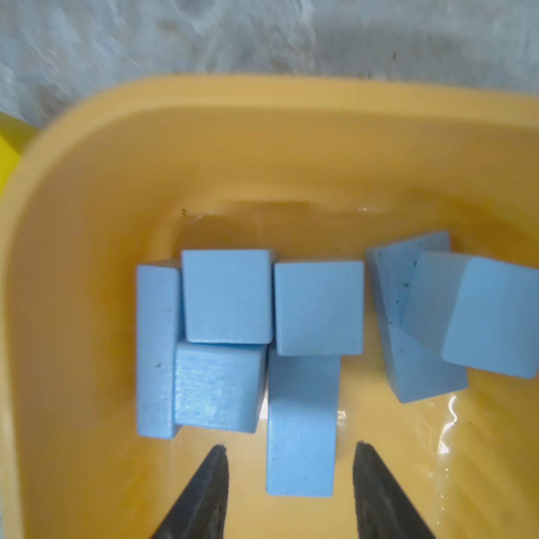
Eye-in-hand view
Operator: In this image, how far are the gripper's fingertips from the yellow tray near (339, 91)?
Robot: About 9 cm.
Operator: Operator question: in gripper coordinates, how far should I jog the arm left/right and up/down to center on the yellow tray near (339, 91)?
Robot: Right by 1 cm, then up by 9 cm.
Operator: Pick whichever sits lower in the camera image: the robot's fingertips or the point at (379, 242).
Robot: The robot's fingertips.
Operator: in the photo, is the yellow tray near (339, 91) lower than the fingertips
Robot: No.
